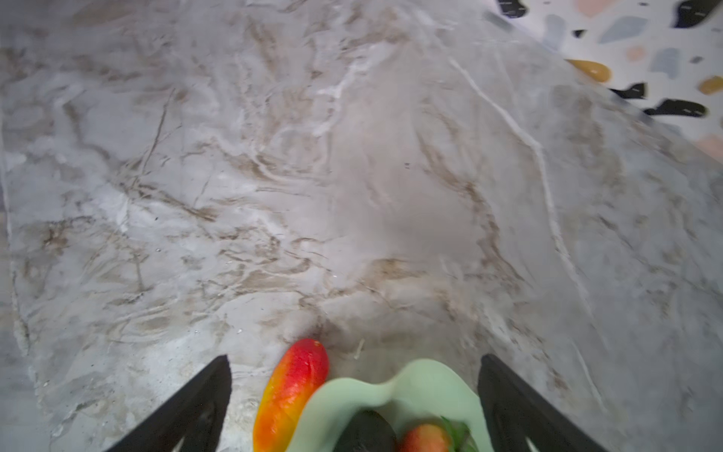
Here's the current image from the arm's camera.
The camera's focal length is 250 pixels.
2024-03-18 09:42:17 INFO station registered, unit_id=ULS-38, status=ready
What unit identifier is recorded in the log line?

The recorded unit identifier is ULS-38.

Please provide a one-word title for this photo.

Produce

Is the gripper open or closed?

It is open.

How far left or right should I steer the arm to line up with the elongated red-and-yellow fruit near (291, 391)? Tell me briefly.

My estimate is 48 millimetres to the left.

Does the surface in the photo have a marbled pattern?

Yes, the surface has a marbled pattern.

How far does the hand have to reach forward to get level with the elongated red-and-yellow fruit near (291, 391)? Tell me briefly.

56 millimetres.

